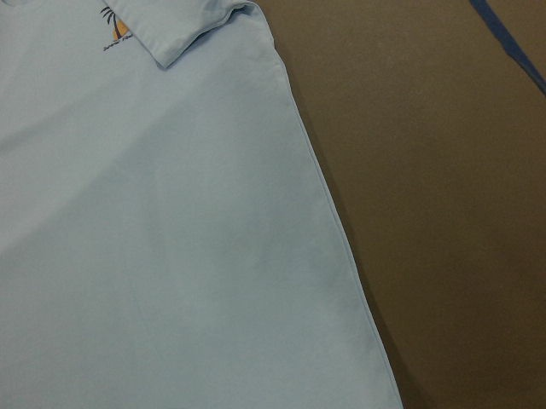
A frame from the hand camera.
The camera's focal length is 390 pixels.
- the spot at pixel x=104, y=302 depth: 14.1 inches.
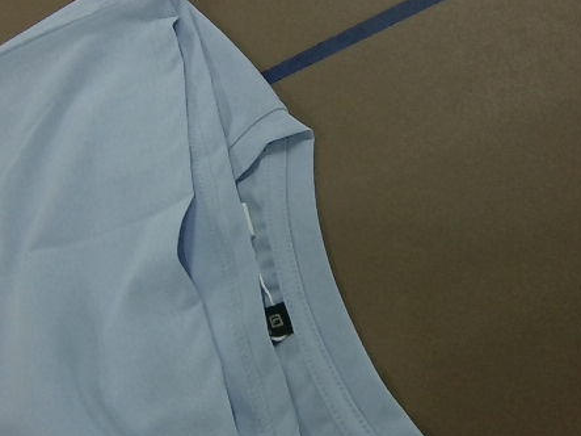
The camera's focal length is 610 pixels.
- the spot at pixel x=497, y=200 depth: 10.0 inches.
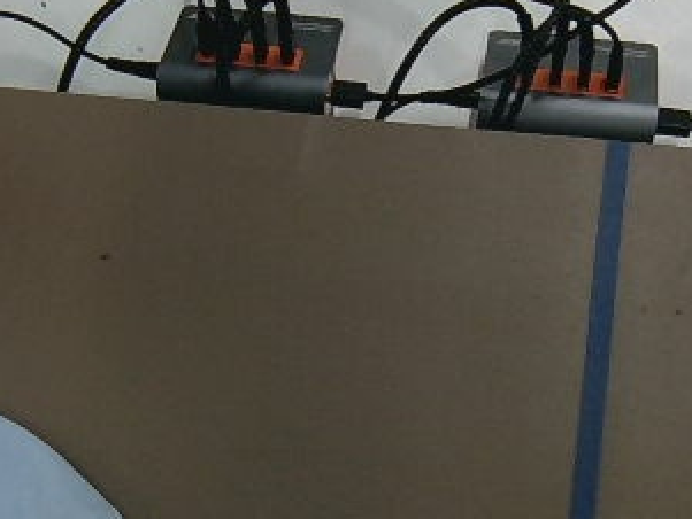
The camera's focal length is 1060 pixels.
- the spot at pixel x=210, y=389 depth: 17.3 inches.
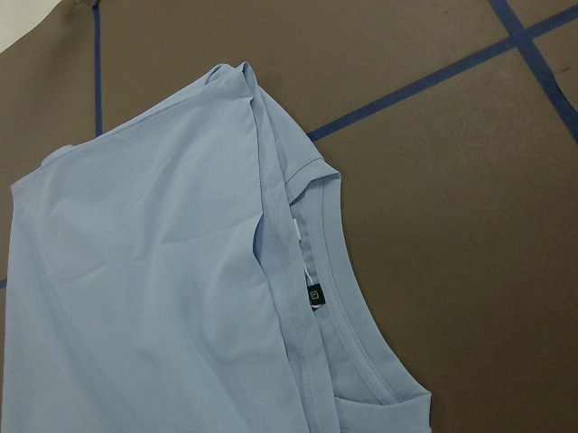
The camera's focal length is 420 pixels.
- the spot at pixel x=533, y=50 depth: 11.1 inches.
